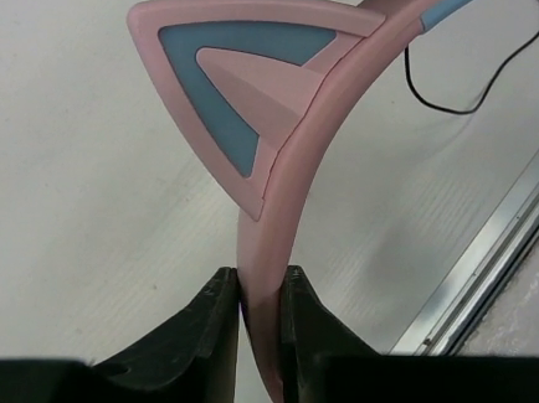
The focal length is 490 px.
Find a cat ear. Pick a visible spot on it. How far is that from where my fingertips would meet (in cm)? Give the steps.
Where the fingertips would meet: at (259, 277), depth ~ 14.9 cm
Cat ear: at (239, 65), depth ~ 10.5 cm
Ahead = object depth - fingertip depth = 10.5 - 14.9 = -4.4 cm
Right of the fingertips ~ -0.3 cm
Down from the fingertips ~ -5.1 cm
Straight-line distance = sqrt(ahead**2 + right**2 + down**2) = sqrt((-4.4)**2 + (-0.3)**2 + (-5.1)**2) = 6.7 cm
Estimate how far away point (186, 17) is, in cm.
10.1
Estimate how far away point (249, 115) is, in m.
0.109
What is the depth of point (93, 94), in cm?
35.9
